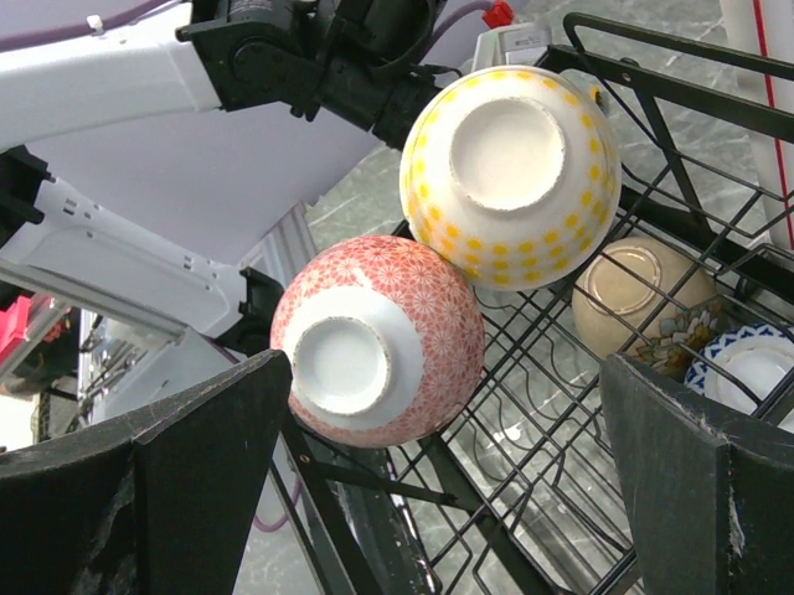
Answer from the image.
Compute the lateral displacement of the beige bowl at (618, 290) from the center of the fingertips. Measure in centimeters. Tell me briefly.
11.9 centimetres right, approximately.

